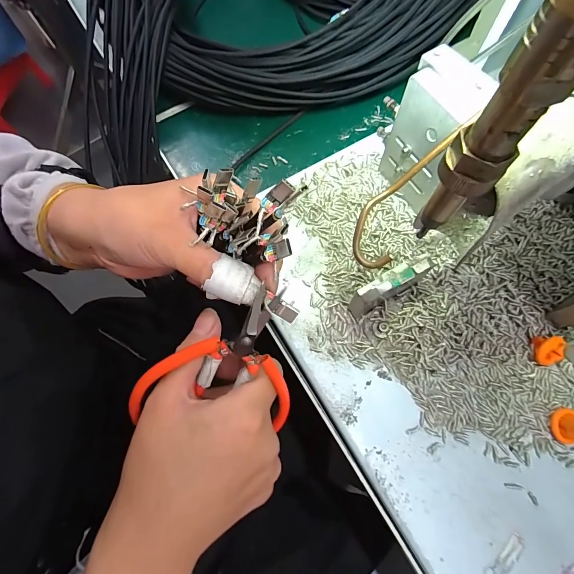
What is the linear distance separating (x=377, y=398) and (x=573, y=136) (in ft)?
0.538

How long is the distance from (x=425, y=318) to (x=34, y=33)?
1912 millimetres

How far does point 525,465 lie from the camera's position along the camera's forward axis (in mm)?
209

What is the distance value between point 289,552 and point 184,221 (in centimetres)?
37.9

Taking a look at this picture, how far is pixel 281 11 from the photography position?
40.0 centimetres

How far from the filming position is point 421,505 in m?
0.202

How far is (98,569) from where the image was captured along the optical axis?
15.9 centimetres

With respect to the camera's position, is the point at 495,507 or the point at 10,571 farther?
the point at 495,507

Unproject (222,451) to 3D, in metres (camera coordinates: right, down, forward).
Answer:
(-0.031, 0.078, 0.164)

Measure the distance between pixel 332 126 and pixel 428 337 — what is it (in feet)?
0.662

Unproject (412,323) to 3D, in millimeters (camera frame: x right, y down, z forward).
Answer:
(82, 24, 229)

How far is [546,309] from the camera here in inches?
9.28

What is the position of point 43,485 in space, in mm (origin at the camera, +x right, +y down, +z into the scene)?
(-137, 111, 191)

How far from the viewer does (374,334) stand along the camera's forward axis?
232 millimetres

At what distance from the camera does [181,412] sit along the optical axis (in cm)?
17.0

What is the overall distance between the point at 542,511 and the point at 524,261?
0.508 ft

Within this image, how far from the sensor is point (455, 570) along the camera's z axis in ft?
0.627

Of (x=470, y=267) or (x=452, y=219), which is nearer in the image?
(x=452, y=219)

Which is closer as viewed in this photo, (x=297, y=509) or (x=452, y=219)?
(x=452, y=219)

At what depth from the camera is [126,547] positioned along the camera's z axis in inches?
6.23

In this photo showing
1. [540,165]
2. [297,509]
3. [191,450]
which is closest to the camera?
[540,165]

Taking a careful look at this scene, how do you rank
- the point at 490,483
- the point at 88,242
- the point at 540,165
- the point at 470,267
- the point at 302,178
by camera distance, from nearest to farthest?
the point at 540,165 < the point at 88,242 < the point at 490,483 < the point at 470,267 < the point at 302,178

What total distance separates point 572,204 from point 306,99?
22.0 centimetres
